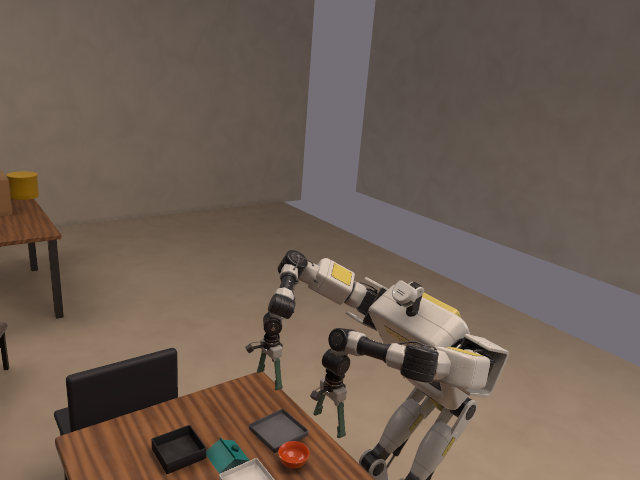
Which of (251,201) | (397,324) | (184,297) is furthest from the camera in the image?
(251,201)

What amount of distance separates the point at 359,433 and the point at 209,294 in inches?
90.10

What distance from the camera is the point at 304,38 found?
25.582ft

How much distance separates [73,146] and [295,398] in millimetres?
4547

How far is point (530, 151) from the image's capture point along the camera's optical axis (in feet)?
22.03

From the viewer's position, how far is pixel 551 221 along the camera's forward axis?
21.705ft

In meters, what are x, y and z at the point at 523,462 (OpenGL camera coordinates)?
(1.248, -1.364, -3.176)

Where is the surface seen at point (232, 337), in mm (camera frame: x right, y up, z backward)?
(-727, -810, -4305)

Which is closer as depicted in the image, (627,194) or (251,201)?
(627,194)

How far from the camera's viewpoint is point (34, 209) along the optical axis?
4667mm

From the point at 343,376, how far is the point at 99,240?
5.21 meters

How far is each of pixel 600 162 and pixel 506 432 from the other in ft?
12.98

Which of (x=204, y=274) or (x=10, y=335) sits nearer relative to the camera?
(x=10, y=335)

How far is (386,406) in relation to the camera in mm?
3593

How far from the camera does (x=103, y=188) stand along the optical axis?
6710mm

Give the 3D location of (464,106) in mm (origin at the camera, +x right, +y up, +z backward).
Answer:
(2073, 1915, -7434)

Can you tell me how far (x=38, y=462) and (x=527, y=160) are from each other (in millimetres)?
6210

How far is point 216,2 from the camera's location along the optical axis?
269.48 inches

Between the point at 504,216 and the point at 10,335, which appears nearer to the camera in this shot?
the point at 10,335

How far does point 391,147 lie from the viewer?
8707mm

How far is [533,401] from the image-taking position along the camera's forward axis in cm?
378.6

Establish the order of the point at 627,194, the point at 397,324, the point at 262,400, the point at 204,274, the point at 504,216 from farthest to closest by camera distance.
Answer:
the point at 504,216 > the point at 627,194 > the point at 204,274 > the point at 262,400 > the point at 397,324

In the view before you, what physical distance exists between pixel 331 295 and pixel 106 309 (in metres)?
3.07
